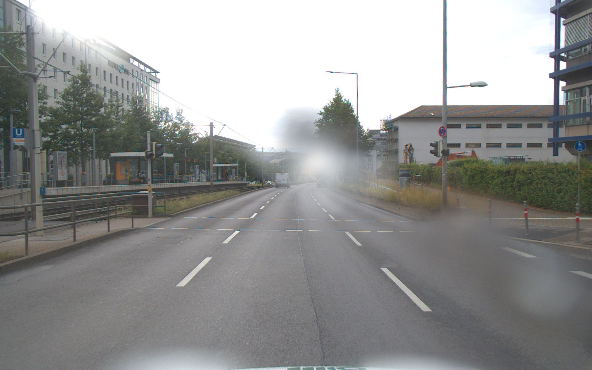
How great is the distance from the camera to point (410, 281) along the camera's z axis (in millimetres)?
7609

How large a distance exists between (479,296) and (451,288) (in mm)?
507

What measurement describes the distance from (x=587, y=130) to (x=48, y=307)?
30.2 meters

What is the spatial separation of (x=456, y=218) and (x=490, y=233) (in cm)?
439

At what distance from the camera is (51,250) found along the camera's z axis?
9840 mm

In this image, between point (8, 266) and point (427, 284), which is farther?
point (8, 266)

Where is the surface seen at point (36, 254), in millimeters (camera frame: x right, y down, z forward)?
(-5111, 1343, 9624)

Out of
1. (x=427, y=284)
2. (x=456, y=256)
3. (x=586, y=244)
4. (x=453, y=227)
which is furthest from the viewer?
(x=453, y=227)

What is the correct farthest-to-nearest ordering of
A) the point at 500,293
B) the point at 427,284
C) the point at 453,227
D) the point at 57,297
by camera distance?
the point at 453,227 > the point at 427,284 > the point at 500,293 > the point at 57,297

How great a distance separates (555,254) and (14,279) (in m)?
10.2

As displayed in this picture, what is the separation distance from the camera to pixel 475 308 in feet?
19.8

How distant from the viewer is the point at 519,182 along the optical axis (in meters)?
26.1

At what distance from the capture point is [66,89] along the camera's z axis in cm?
7273

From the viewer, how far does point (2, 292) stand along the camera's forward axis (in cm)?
684

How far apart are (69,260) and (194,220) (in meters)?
8.47

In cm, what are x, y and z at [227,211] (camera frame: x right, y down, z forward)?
(-343, 129, 2321)

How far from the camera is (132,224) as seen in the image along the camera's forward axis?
16.5m

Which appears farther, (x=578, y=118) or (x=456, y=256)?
(x=578, y=118)

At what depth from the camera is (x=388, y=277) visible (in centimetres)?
792

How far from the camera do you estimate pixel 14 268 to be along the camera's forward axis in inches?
320

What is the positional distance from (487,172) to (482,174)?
1.15 m

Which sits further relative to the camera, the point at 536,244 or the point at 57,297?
the point at 536,244

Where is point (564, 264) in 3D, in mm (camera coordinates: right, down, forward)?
(4922, 1461, 9302)
